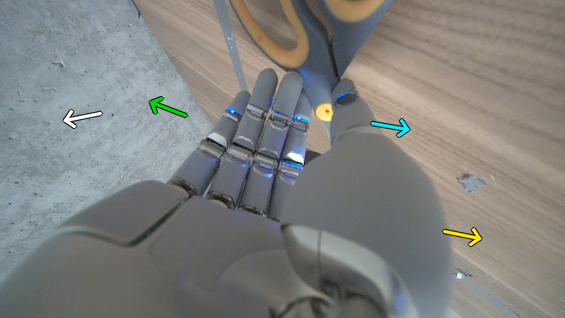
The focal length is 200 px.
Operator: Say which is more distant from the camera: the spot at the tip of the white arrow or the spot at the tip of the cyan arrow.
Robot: The spot at the tip of the white arrow.
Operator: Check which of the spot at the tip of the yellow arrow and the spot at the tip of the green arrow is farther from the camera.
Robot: The spot at the tip of the green arrow.
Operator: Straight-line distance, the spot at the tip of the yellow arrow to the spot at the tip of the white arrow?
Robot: Roughly 635 mm.
